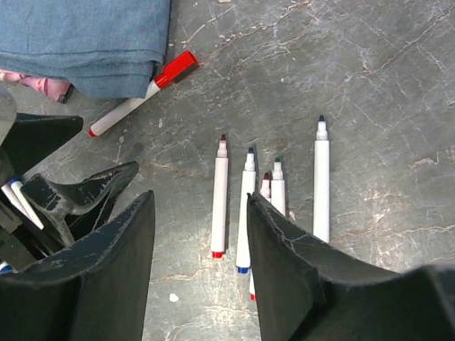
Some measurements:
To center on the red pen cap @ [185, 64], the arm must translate left.
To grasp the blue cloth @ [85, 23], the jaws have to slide left.
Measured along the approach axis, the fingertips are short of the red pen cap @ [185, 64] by 13.1 centimetres.
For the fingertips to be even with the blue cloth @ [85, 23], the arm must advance 15.8 centimetres.
